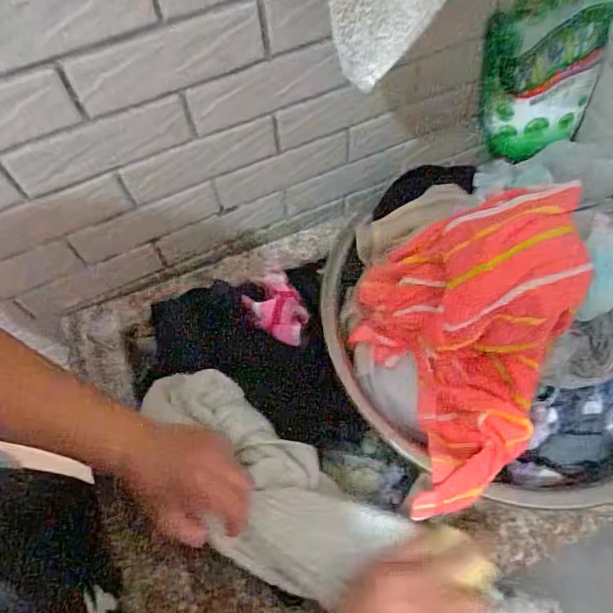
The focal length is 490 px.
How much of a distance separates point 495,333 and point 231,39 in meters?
0.303

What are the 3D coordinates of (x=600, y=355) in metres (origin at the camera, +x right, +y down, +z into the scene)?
(0.254, 0.043, 0.419)

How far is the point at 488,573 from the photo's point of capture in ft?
1.303

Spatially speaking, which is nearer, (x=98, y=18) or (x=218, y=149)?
(x=98, y=18)

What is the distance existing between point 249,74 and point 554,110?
0.348m

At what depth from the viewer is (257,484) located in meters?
0.423

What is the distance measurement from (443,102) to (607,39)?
169 mm

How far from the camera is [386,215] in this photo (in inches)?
20.67

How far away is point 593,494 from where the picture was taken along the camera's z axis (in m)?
0.380

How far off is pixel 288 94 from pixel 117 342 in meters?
0.305

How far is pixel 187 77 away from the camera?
399mm

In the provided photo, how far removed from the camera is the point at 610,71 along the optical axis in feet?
1.756

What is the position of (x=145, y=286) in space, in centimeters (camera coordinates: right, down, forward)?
(-18.3, -2.0, 56.1)

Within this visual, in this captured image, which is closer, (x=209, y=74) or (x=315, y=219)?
(x=209, y=74)

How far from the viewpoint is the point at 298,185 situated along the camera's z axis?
0.556 meters

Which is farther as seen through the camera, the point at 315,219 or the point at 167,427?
the point at 315,219

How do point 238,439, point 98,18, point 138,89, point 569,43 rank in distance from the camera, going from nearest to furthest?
point 98,18, point 138,89, point 238,439, point 569,43

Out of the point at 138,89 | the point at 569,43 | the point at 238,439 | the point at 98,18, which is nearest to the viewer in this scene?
the point at 98,18

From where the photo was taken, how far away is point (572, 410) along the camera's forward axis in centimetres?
46.6

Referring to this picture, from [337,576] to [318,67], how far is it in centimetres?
44.0

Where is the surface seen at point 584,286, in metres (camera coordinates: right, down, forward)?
(0.207, -0.014, 0.365)

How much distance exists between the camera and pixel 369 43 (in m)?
0.372

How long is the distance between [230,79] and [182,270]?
0.226 m
